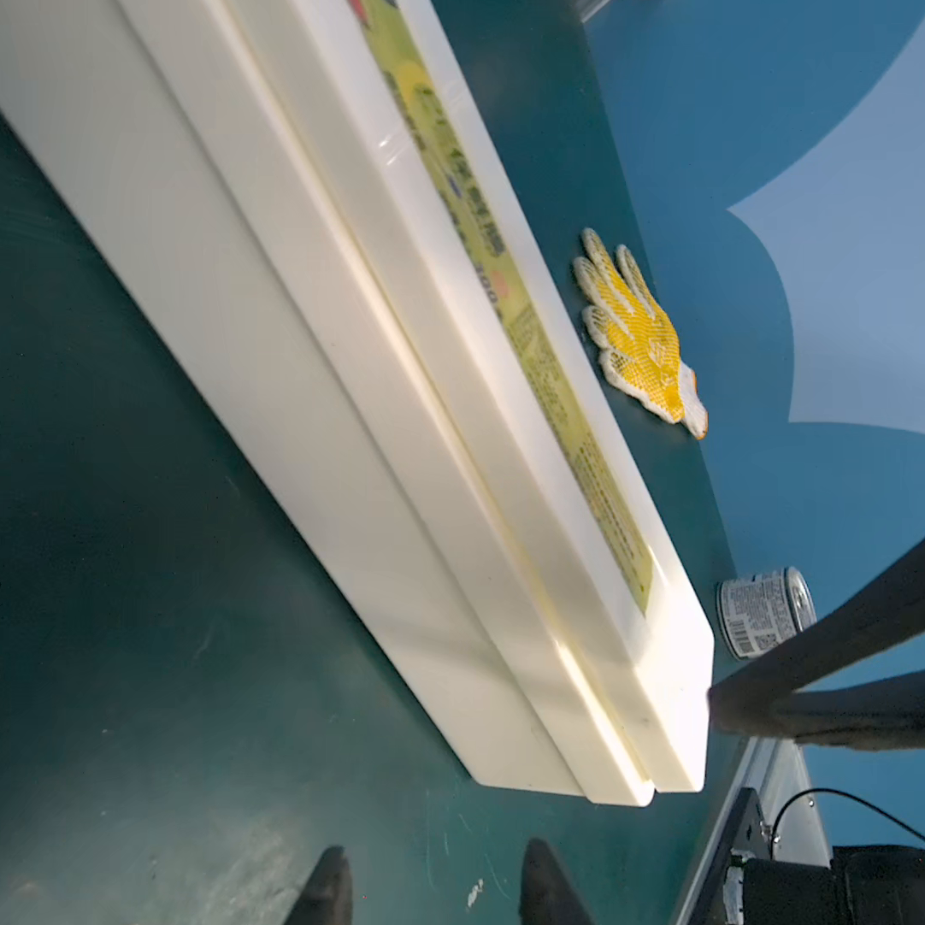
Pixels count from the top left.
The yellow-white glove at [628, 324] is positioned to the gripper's right.
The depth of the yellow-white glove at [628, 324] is 46 centimeters.
